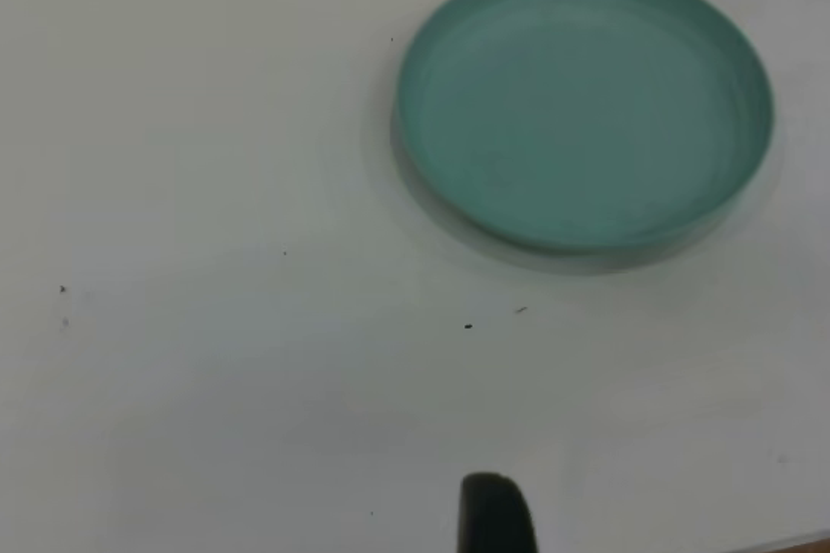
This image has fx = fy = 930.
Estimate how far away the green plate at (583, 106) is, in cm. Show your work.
Physical size ≈ 20.4 cm
Edge pixels: (396, 106), (772, 106)
Size in the image = 772 − 396 = 376 px
Distance = focal length × physical size / size in the image = 930 × 20.4 / 376 = 50.5 cm
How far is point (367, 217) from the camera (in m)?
0.507
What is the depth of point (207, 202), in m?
0.517
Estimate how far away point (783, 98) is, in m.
0.527
